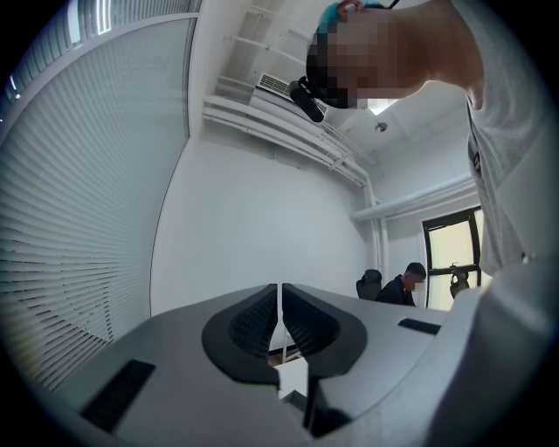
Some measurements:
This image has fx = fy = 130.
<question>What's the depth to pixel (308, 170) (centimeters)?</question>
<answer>209.3</answer>
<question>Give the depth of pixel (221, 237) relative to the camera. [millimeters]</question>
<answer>1223</answer>
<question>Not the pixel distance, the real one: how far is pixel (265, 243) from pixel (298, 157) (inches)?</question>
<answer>60.4</answer>
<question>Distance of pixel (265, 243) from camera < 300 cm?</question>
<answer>yep</answer>
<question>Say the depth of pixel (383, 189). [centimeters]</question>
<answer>201.2</answer>
